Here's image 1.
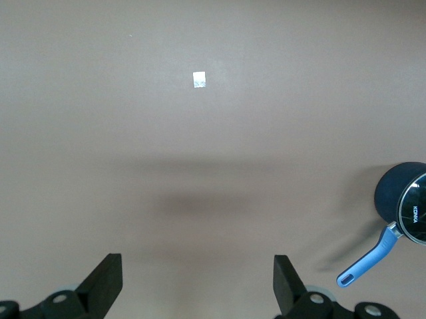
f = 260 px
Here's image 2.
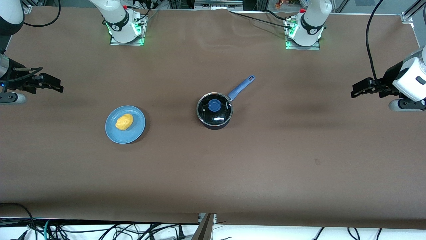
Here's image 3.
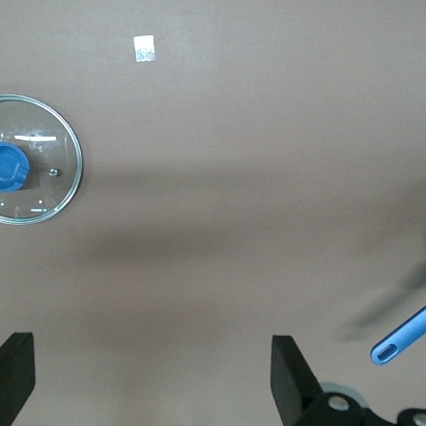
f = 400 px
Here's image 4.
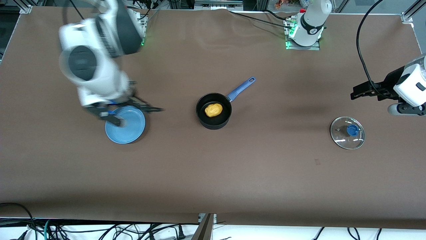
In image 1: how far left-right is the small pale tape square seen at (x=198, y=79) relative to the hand 1.0 inches left
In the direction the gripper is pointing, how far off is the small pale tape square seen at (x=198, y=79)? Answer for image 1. about 15.5 inches
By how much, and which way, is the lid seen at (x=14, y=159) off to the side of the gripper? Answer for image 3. 7.9 inches left
